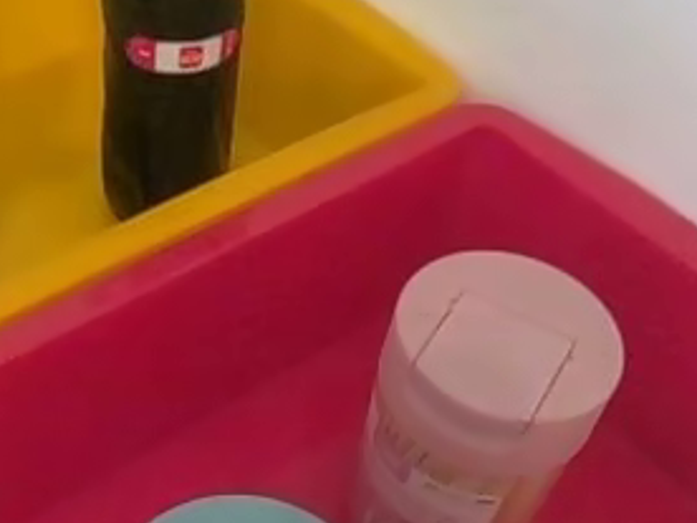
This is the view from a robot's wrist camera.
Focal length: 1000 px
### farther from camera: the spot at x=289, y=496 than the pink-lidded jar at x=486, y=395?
yes

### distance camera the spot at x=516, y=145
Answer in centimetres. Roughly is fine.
about 29 centimetres

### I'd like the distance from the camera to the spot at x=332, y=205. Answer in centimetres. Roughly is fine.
about 26 centimetres

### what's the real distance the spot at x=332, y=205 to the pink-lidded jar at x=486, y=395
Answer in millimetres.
about 78 millimetres

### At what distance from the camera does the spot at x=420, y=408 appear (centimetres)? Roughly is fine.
about 21 centimetres

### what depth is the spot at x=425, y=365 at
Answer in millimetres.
about 209 millimetres

